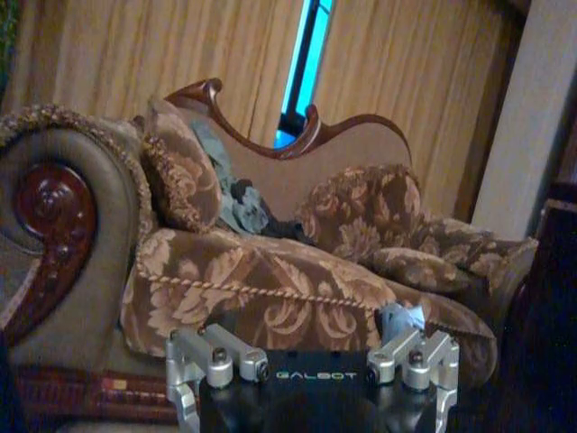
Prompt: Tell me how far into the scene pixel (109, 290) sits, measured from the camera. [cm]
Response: Roughly 70.8 centimeters.

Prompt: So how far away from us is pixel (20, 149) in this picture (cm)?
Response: Roughly 60.0 centimeters.

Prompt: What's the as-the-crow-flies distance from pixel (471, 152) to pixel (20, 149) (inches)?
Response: Roughly 137.7 inches.

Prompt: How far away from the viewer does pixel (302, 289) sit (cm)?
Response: Roughly 83.0 centimeters.

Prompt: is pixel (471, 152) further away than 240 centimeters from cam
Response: Yes.

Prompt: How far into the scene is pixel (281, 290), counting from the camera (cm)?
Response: Roughly 80.2 centimeters.

